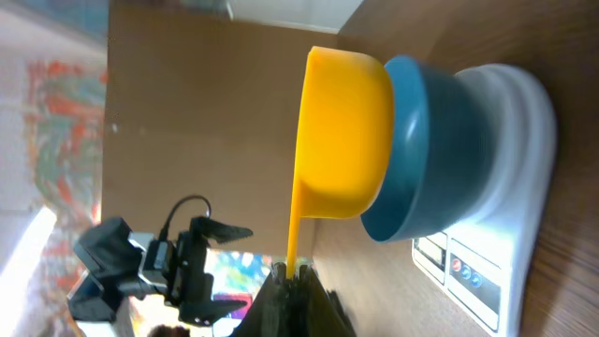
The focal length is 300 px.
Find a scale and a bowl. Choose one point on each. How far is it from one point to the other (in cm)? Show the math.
Scale: at (473, 257), depth ≈ 26.5 cm
Bowl: at (437, 169), depth ≈ 20.5 cm
Offset in the image plane ≈ 9.8 cm
Depth offset = 26.5 - 20.5 = 6.0 cm
Total distance = sqrt(offset in the image plane^2 + depth offset^2) = sqrt(9.8^2 + 6.0^2) = 11.5 cm
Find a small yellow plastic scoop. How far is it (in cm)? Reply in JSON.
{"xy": [346, 111], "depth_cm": 10.0}
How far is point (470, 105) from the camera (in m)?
0.224
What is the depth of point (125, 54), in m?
1.002
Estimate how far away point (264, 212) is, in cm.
111.6
